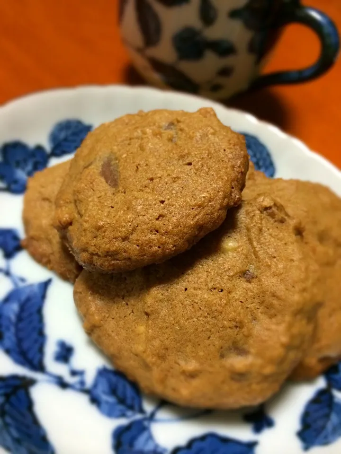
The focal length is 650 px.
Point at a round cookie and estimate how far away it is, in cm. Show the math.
Pixel: (210, 312)
Endpoints: (104, 352), (312, 272)
Size in the image = √((312 - 104)² + (352 - 272)²) = 223 px
Physical size ≈ 6.8 cm
Distance from the camera = focal length · physical size / size in the image = 650 · 6.8 / 223 = 19.8 cm
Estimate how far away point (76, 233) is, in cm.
19.7
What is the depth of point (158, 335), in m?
0.198
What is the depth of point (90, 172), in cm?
20.4
